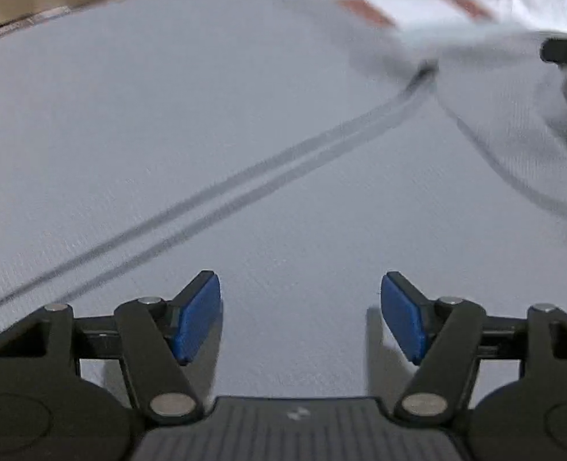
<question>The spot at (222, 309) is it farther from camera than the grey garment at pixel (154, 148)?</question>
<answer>nope</answer>
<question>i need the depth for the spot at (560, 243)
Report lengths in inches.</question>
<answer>Close to 9.0 in.</answer>
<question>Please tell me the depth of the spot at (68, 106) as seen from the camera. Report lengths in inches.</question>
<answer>Around 9.2 in.</answer>
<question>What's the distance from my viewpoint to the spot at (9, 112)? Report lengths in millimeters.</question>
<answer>222 mm, roughly.</answer>
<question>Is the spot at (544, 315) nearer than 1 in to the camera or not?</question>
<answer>nope</answer>
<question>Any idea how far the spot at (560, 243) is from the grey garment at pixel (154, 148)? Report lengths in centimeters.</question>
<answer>I get 25.1 cm.</answer>
